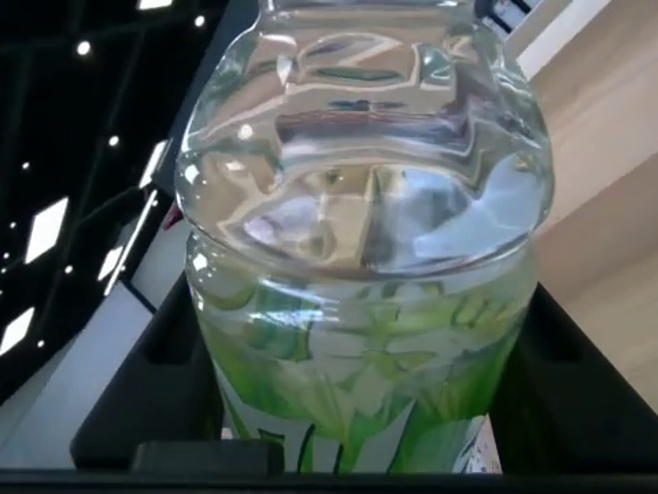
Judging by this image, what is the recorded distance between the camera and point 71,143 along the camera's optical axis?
3.289 metres

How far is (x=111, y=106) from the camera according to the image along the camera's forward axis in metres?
3.344

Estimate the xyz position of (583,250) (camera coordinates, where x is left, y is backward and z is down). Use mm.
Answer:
(-278, -498, 4)

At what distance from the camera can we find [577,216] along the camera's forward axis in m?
0.486

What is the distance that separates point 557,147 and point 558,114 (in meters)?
0.033

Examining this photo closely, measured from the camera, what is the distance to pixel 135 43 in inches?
122.85

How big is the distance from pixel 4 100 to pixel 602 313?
132.14 inches

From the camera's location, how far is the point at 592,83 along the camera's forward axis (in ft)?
1.374

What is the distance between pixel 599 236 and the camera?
1.590 feet

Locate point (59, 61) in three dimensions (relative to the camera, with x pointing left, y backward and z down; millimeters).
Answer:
(1704, -2806, -1179)

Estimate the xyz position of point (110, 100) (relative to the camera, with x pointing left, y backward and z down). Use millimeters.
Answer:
(1614, -3294, -1083)

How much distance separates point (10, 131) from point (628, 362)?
3.519 meters

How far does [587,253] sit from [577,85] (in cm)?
18.0

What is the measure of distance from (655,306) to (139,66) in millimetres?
3625

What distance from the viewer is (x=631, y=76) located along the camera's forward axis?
406mm

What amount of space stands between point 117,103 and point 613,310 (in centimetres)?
366.5

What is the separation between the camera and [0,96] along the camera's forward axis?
8.811 ft

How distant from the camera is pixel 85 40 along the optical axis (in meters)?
2.849
